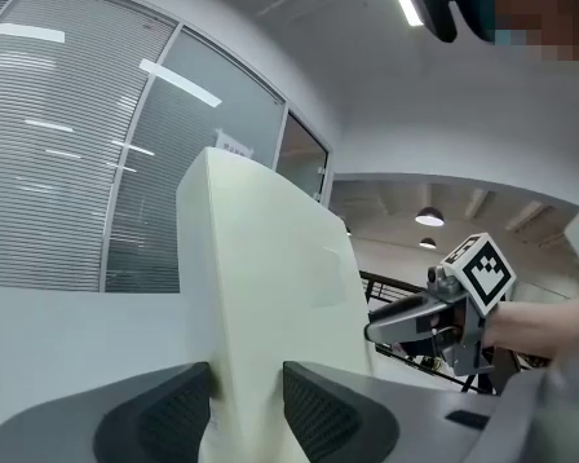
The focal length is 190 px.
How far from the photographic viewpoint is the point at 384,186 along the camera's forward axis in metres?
3.582

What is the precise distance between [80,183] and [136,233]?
0.397m

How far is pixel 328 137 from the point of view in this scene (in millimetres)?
2376

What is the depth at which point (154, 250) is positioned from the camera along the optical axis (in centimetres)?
95.9

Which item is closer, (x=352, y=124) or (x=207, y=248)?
(x=207, y=248)

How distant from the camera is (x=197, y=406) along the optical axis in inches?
2.47

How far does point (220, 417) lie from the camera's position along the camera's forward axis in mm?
73

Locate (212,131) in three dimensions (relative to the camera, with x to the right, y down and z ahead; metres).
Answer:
(-0.482, -0.689, 1.201)

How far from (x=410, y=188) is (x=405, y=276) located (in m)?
2.403

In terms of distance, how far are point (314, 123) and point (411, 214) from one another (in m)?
3.065

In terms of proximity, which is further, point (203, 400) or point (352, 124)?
point (352, 124)

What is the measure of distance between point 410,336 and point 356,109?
3101 millimetres

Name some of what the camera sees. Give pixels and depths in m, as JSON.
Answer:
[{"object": "slab", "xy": [263, 323], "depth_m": 0.104}]

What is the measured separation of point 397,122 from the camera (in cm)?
222.8

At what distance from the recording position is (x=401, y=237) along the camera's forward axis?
475.4 cm

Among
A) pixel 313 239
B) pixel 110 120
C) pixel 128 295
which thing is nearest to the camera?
pixel 313 239

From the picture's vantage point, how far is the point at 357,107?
2579mm

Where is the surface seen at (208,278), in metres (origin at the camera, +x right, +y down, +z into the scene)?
(-0.044, 0.025, 0.097)
